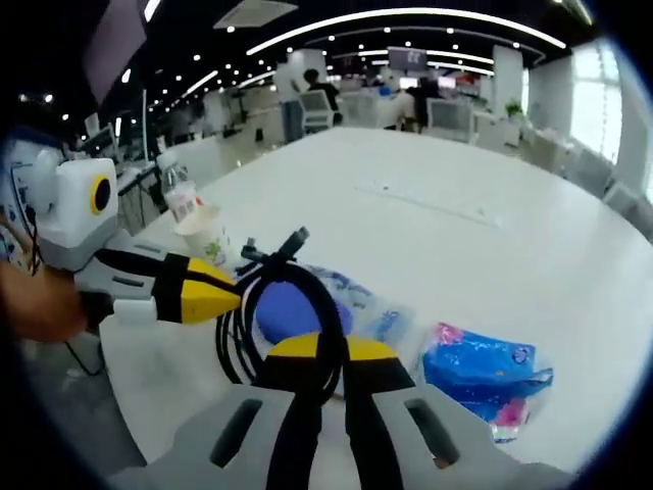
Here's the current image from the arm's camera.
the depth at the blue tissue packet at 485,372? Roughly is fine.
Approx. 11 centimeters

Is the blue-and-white wipes pack at 352,301 less than 42 centimeters from the camera?
Yes

What's the distance to point 457,242 from the camera position? Roughly is fine.
Approx. 28 centimeters

what is distance of point 424,183 to the camera
Roughly is fine.
Approx. 43 centimeters

How much distance separates the camera from point 343,141? Roughly is fine.
Approx. 77 centimeters

Calculate the distance from the blue-and-white wipes pack at 352,301 to the blue tissue packet at 485,372. Roughly is fine.
Approx. 15 centimeters

Does point 292,128 lie farther from the camera than point 371,292?
Yes

distance camera point 469,166
Roughly is fine.
Approx. 51 centimeters

